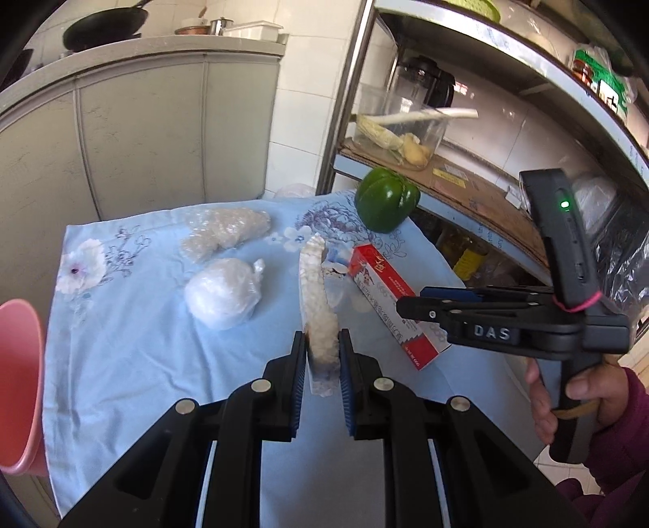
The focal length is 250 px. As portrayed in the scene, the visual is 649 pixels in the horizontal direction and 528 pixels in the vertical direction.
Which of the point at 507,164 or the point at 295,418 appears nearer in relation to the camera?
the point at 295,418

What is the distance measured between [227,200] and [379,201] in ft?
2.661

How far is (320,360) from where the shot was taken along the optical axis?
0.107 meters

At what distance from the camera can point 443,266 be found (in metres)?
0.323

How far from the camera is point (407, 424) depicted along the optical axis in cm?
5.9

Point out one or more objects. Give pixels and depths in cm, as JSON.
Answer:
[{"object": "white strip", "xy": [316, 301], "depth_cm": 12.3}]

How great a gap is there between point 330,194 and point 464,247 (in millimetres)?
590

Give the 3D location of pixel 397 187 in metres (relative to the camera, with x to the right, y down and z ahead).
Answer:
(0.097, -0.115, 0.301)

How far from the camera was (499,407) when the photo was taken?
0.190 meters

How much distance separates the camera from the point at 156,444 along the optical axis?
0.047 meters

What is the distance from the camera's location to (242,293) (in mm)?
185

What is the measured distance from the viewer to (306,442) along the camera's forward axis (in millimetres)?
154

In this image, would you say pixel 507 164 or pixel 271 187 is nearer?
pixel 507 164

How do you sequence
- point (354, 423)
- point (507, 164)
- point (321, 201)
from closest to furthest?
point (354, 423) → point (321, 201) → point (507, 164)

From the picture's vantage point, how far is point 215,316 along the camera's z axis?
181 millimetres

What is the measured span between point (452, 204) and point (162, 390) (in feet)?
1.743

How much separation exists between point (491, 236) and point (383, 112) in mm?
375

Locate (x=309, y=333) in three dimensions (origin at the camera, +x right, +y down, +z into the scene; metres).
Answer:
(-0.006, 0.027, 0.114)
